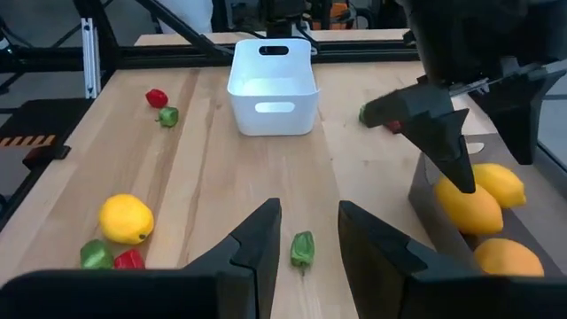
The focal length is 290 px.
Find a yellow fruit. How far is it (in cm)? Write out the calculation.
Location: (125, 215)
Edge pixels: (126, 194), (126, 243)
Size in the image = 243 - 194 = 49 px
Physical size ≈ 5.5 cm
Depth = focal length × physical size / size in the image = 290 × 5.5 / 49 = 32.6 cm
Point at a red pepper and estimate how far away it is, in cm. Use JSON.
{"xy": [128, 260], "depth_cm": 29.5}
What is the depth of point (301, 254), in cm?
30.2
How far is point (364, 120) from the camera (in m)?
0.231
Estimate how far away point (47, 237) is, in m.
0.339
